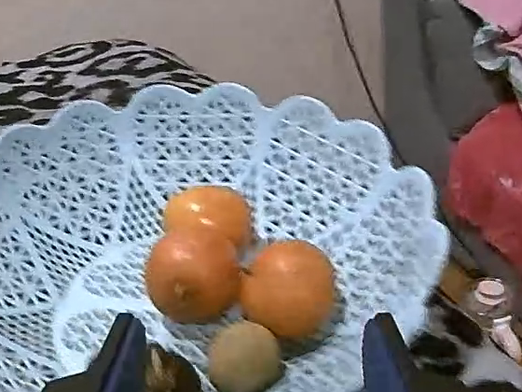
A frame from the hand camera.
Give your best guess for how wide the small tan fruit at (244, 360) is. I need it in cm. Round it. Use a full sentence.
Width-wise, the small tan fruit at (244, 360) comes in at 3cm.

For the small tan fruit at (244, 360) and the light blue basket at (33, 209), which is farther from the camera? Use a full sentence.
Seen from the camera, of the small tan fruit at (244, 360) and the light blue basket at (33, 209) the further one is the light blue basket.

depth from camera for the dark fruit at (170, 384)
I need it in cm. Round it. Use a full sentence.
The z-distance from the camera to the dark fruit at (170, 384) is 18cm.

need distance the light blue basket at (33, 209) to the small tan fruit at (244, 360)
I need it in cm. Round it. Use a full sentence.
Taking depth into account, the light blue basket at (33, 209) and the small tan fruit at (244, 360) are 14cm apart.

